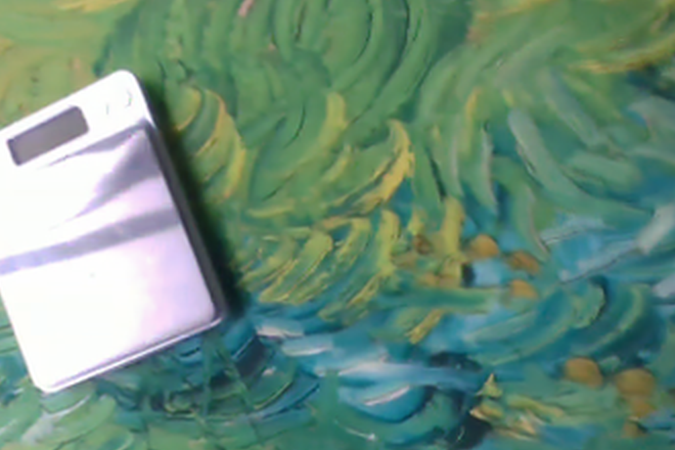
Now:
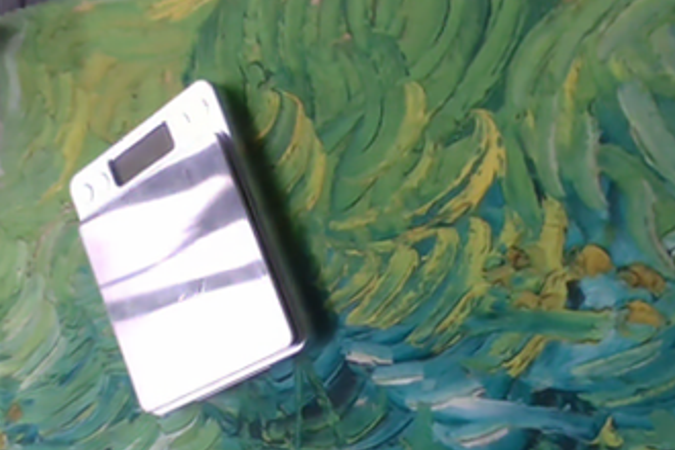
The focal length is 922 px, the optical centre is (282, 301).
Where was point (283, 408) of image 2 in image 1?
[189, 380]
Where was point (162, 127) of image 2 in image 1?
[73, 112]
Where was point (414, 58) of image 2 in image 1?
[336, 72]
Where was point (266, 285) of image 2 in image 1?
[191, 262]
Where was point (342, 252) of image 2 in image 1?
[258, 237]
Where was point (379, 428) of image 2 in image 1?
[286, 394]
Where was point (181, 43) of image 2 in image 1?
[93, 35]
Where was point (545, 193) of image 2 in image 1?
[446, 192]
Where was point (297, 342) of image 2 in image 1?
[217, 317]
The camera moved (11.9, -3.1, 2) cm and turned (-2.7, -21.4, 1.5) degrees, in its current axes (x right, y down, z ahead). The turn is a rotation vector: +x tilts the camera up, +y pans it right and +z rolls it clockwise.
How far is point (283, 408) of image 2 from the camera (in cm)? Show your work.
Match in image 1: (189, 380)
Lens distortion: small
Corrected for the turn = (189, 380) rotated by (2.7, 21.4, -1.5) degrees = (542, 336)
Disparity in x = 542 − 283 = 259 px
Pixels from centre = 542 − 282 = 260 px
Depth = (focal length × move right − pixels from centre × move ahead) / disparity = (922 × 11.9 − 260 × 2) / 259 = (10971.8 − 520) / 259 = 10451.8 / 259 = 40.4 cm
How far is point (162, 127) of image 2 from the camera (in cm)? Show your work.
Match in image 1: (73, 112)
Lens distortion: small
Corrected for the turn = (73, 112) rotated by (2.7, 21.4, -1.5) degrees = (416, 70)
Disparity in x = 416 − 162 = 254 px
Pixels from centre = 416 − 282 = 134 px
Depth = (focal length × move right − pixels from centre × move ahead) / disparity = (922 × 11.9 − 134 × 2) / 254 = (10971.8 − 268) / 254 = 10703.8 / 254 = 42.1 cm
